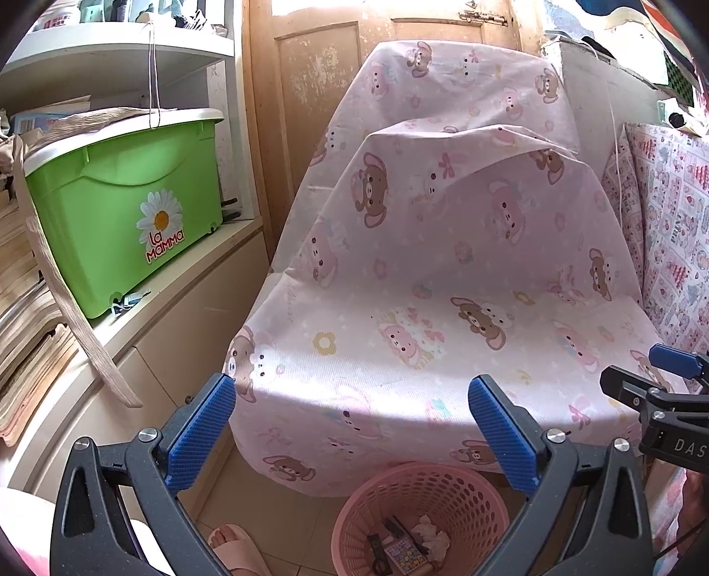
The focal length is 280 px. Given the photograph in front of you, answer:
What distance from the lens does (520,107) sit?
364mm

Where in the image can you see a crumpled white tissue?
(432, 538)

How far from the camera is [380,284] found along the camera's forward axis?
1.192ft

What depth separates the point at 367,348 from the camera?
27.5 cm

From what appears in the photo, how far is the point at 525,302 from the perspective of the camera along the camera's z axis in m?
0.320

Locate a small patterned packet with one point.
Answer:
[404,552]

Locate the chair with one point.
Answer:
[443, 274]

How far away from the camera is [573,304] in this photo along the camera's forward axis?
1.010 ft

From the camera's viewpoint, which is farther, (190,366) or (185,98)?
(185,98)

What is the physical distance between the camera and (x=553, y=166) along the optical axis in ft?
0.838

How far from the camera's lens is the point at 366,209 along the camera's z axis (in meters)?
0.358

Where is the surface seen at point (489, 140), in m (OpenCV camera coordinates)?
(0.159, -0.175, 0.268)

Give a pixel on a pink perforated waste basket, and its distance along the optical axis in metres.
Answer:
(479, 500), 0.299 metres

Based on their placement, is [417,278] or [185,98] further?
[185,98]

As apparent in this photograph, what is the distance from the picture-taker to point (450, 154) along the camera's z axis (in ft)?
0.944

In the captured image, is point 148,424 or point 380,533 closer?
point 148,424

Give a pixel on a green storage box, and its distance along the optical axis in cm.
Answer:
(126, 206), 30.7 cm

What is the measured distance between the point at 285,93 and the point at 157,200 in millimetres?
475

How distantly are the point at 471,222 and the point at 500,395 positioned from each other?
285 millimetres

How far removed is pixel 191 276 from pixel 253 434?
296 mm

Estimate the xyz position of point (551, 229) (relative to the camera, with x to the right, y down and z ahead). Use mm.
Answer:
(267, -80, 301)

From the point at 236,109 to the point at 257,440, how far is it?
62.6 centimetres
